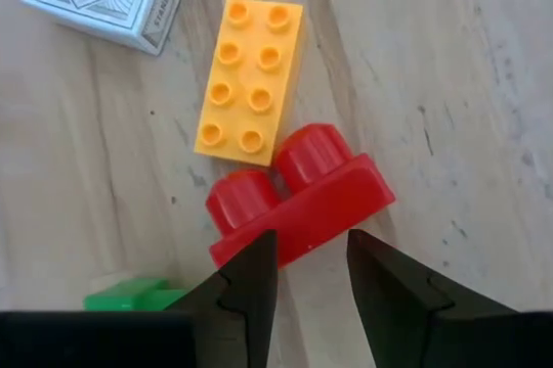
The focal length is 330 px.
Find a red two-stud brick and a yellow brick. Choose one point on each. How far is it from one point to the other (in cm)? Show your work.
Red two-stud brick: pixel (298, 209), depth ≈ 11.1 cm
Yellow brick: pixel (252, 76), depth ≈ 11.6 cm
Offset across the image ≈ 4.9 cm
Depth offset = 11.6 - 11.1 = 0.5 cm
Total distance = √(offset across the image² + depth offset²) = √(4.9² + 0.5²) = 4.9 cm
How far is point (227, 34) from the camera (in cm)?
11.7
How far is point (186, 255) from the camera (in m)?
0.140
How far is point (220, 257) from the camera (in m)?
0.113
